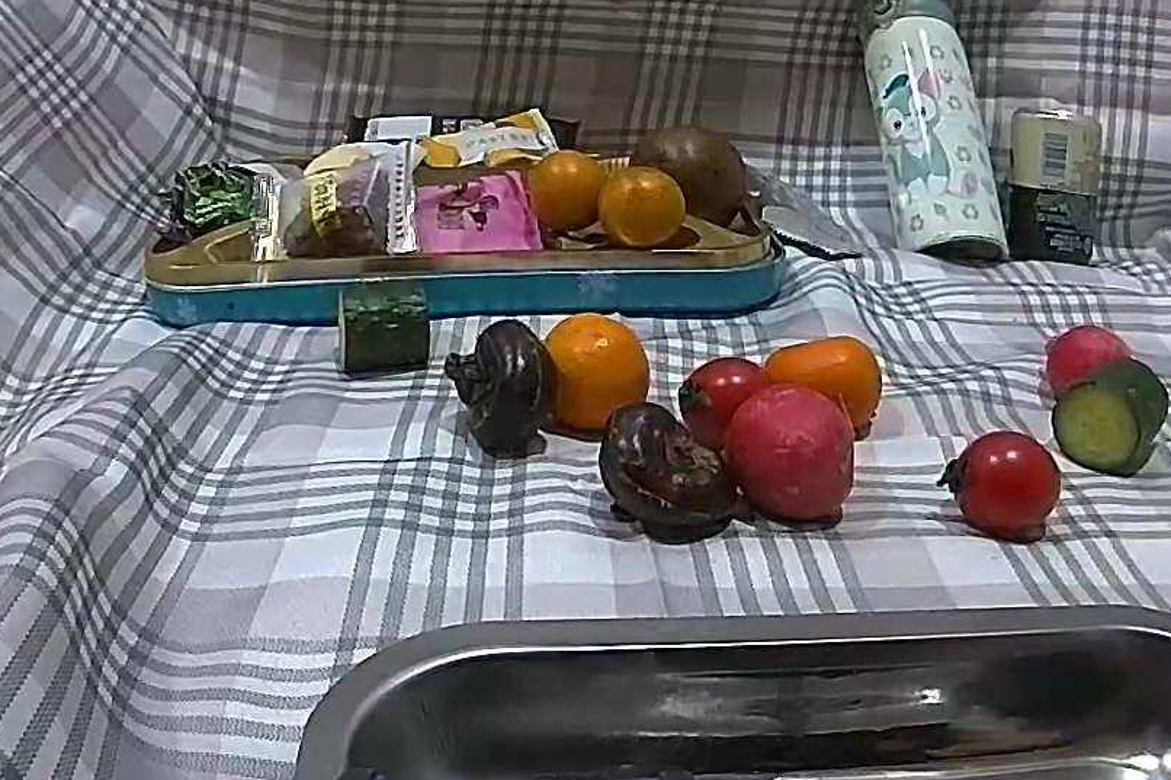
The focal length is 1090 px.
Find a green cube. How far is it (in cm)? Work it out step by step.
Location: (385, 327)
Opposite edges: (384, 282), (384, 376)
Span in the image = 376 − 282 = 94 px
Physical span ≈ 3.9 cm
Depth = focal length × physical span ÷ span in the image = 1090 × 3.9 ÷ 94 = 45.2 cm
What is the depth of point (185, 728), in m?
0.258
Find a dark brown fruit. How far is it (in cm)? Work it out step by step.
Location: (664, 474)
Opposite edges: (608, 428), (719, 532)
Span in the image = √((719 − 608)² + (532 − 428)²) = 152 px
Physical span ≈ 4.7 cm
Depth = focal length × physical span ÷ span in the image = 1090 × 4.7 ÷ 152 = 33.7 cm
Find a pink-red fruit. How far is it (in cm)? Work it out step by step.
Location: (786, 453)
Opposite edges: (788, 384), (788, 525)
Span in the image = 525 − 384 = 141 px
Physical span ≈ 4.4 cm
Depth = focal length × physical span ÷ span in the image = 1090 × 4.4 ÷ 141 = 34.0 cm
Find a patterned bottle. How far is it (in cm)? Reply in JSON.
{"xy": [930, 128], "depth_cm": 56.1}
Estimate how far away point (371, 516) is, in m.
0.337
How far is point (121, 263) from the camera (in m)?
0.527
